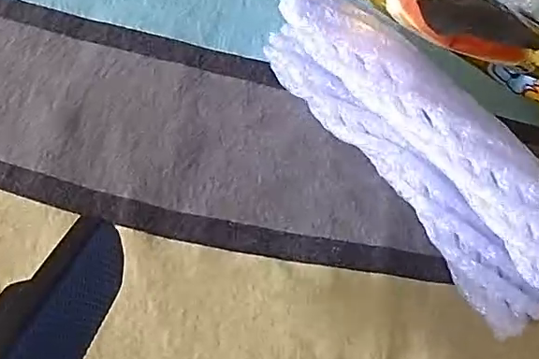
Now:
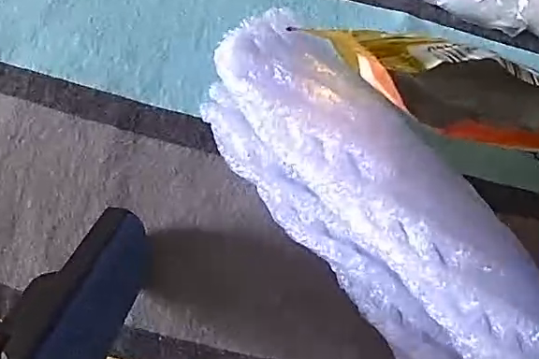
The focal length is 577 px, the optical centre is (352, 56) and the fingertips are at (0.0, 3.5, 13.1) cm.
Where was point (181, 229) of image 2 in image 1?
[243, 140]
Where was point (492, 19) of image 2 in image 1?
out of view
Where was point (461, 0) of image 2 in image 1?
out of view
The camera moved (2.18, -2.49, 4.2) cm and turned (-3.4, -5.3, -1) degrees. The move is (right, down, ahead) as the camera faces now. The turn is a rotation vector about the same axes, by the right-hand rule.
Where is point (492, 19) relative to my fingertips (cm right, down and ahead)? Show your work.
In image 1: out of view, so can't triangulate
Depth ≈ 15.7 cm
Right of the camera = (x - centre x) × depth / focal length = (492 - 352) × 15.7 / 577 = 3.8 cm
Down from the camera = (y - centre y) × depth / focal length = (19 - 56) × 15.7 / 577 = -1.0 cm
From the fingertips = (right, down, depth) - fingertips = (3.8, -1.0, 15.7) - (0.0, 3.5, 13.1) = (3.8, -4.5, 2.6) cm
Would closing now pinch that exact spot? no
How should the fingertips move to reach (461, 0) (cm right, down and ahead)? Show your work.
In image 1: out of view, so can't triangulate
Depth ≈ 15.5 cm
Right of the camera = (x - centre x) × depth / focal length = (461 - 352) × 15.5 / 577 = 2.9 cm
Down from the camera = (y - centre y) × depth / focal length = (0 - 56) × 15.5 / 577 = -1.5 cm
From the fingertips = (right, down, depth) - fingertips = (2.9, -1.5, 15.5) - (0.0, 3.5, 13.1) = (2.9, -5.0, 2.4) cm
Would closing now pinch that exact spot? no
